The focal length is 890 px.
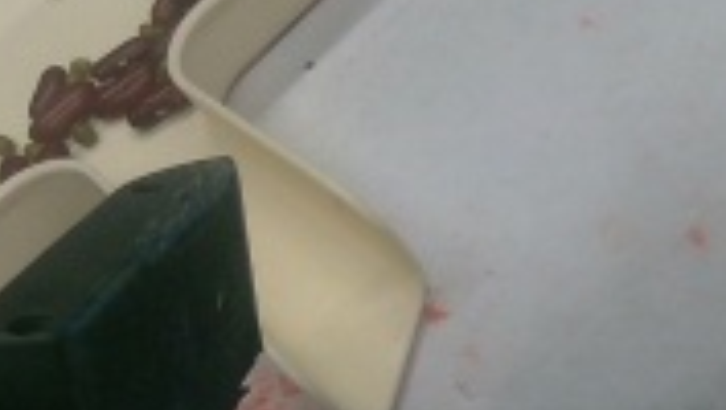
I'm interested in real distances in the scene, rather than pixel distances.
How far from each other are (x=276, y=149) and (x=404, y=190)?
1.00 inches

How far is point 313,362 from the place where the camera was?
156mm

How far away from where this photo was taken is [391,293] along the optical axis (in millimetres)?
157

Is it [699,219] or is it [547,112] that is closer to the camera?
[699,219]

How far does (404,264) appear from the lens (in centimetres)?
15.5

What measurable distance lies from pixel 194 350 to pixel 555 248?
74 mm

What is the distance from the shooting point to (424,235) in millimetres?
161

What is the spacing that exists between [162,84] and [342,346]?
8.2 cm

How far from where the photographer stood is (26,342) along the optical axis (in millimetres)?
74

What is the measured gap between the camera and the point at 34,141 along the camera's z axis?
21.2cm

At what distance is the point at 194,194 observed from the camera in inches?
3.98

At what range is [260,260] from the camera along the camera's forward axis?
0.567 feet

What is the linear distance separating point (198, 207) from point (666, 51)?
0.330 feet

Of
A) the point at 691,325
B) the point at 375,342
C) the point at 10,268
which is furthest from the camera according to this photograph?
the point at 10,268

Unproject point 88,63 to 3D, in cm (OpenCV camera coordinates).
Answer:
(-6.1, -3.2, 22.2)

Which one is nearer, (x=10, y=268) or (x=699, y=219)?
(x=699, y=219)

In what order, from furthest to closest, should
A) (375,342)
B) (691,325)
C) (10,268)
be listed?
1. (10,268)
2. (375,342)
3. (691,325)

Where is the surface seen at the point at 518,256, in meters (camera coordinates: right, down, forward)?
(0.027, 0.009, 0.151)

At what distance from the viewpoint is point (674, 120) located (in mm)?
153

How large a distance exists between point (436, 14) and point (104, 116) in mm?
77

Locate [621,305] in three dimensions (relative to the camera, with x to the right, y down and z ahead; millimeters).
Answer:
(42, 16, 139)

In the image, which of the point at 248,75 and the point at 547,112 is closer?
the point at 547,112

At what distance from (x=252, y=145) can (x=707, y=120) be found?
0.270 feet
